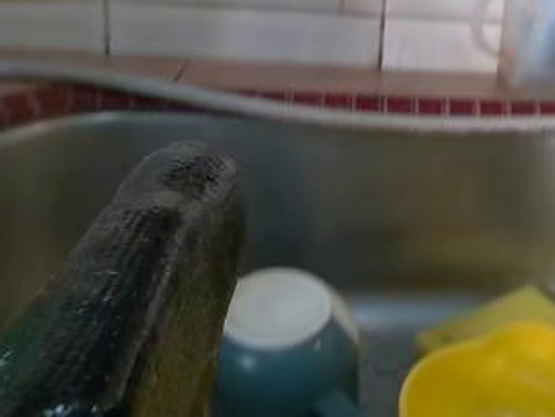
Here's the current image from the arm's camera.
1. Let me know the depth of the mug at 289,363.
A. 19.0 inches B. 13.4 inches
B
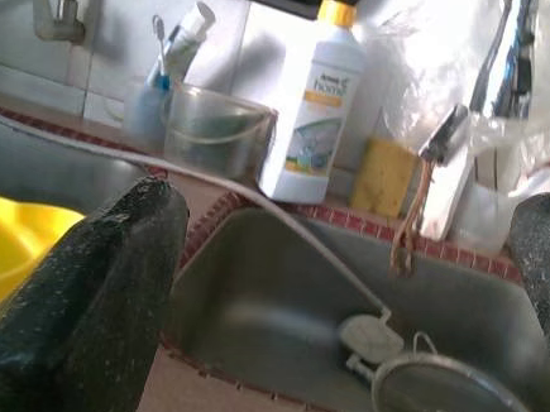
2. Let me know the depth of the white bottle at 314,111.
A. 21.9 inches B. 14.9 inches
A
